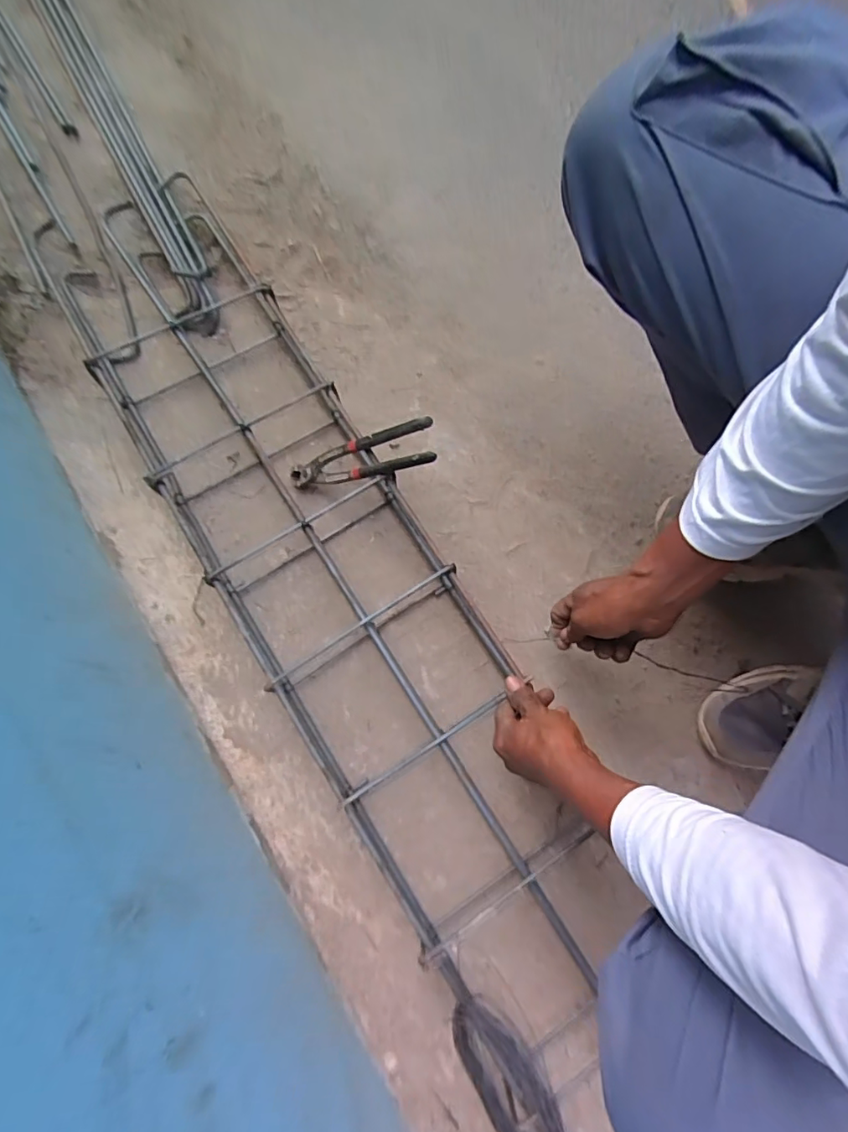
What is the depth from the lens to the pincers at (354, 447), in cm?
63.6
